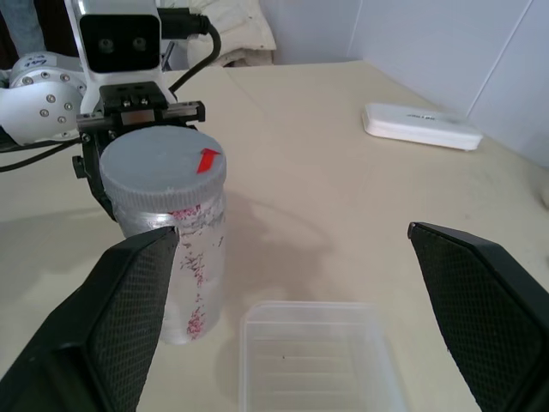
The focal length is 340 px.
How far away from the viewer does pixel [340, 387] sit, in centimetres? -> 26.3 cm
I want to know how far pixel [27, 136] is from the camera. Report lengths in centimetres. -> 24.9 cm
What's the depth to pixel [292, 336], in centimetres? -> 29.0 cm
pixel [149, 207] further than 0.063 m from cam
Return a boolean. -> true
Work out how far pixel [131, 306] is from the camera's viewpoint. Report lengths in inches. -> 2.8 in
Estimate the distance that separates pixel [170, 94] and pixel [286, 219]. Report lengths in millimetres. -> 216 mm
